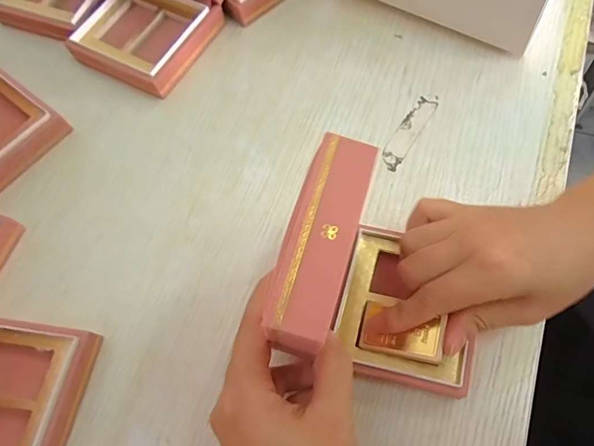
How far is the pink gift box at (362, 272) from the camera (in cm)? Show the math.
Endpoints: (363, 142), (301, 358)
True span ≈ 11.3 cm
Span in the image = √((363 - 301)² + (358 - 142)²) = 225 px
Focal length ≈ 430 px
Distance from the camera = focal length × true span / span in the image = 430 × 11.3 / 225 = 21.6 cm
